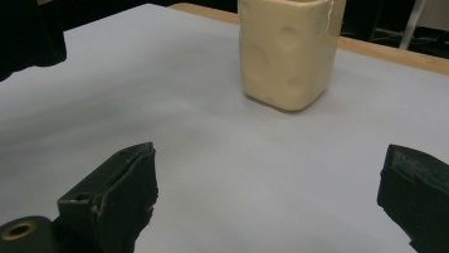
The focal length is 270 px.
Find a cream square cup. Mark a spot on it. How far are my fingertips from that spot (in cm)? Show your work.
Where the fingertips would meet: pixel (261, 164), depth: about 11.2 cm
Cream square cup: pixel (291, 27), depth: about 22.9 cm
Ahead = object depth - fingertip depth = 22.9 - 11.2 = 11.7 cm
Right of the fingertips: about 3.5 cm
Down from the fingertips: about -10.6 cm
Total distance = sqrt(ahead^2 + right^2 + down^2) = sqrt(11.7^2 + 3.5^2 + (-10.6)^2) = 16.2 cm
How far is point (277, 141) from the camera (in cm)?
26.2
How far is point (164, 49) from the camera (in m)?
0.42
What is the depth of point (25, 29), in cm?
17.9
